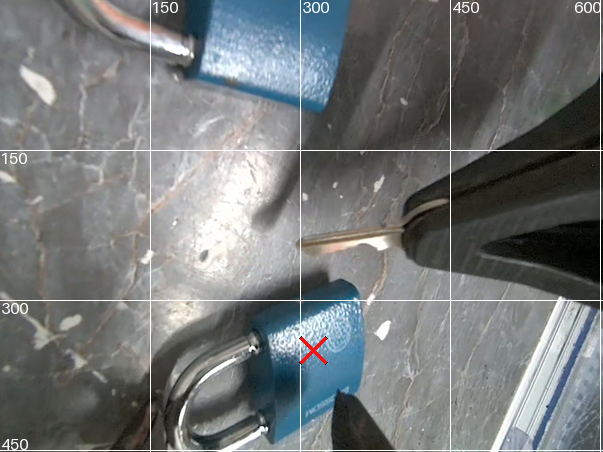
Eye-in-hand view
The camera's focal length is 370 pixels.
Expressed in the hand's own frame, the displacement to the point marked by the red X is 0.7 inches to the right, 0.3 inches up and 0.6 inches forward.
